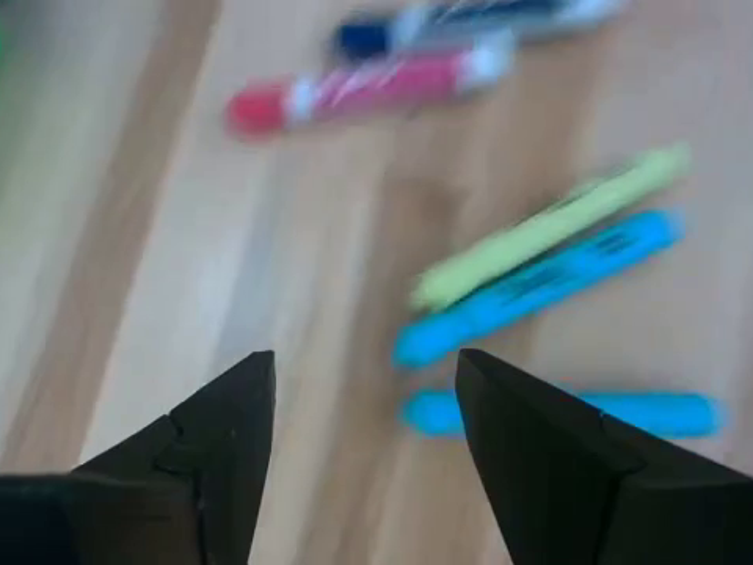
Input: In a mirror-image copy of this picture, where would the pink marker at (281, 104) be relative to the blue marker at (532, 289): right or left?
Output: Right
Input: If we cropped this photo down to only its right half, would the blue marker at (532, 289) still be in it?
Output: Yes
Input: If the pink marker at (281, 104) and the yellow marker at (654, 170) were packed into a tray keeping their left-to-right order from the photo, which end would the yellow marker at (654, 170) go in, left or right?
Output: Right
Input: A graduated filter darkens the photo progressively toward its bottom edge. Which of the yellow marker at (654, 170) or the blue marker at (532, 289) gets darkened more?
Output: The blue marker
Input: If a banner gradually covered the image from the top down, which of the blue marker at (532, 289) or the pink marker at (281, 104) would be hidden first?
Output: The pink marker
Input: After giving the photo a quarter turn to the right, is the gripper below or above the yellow marker at (654, 170)?
Output: Above
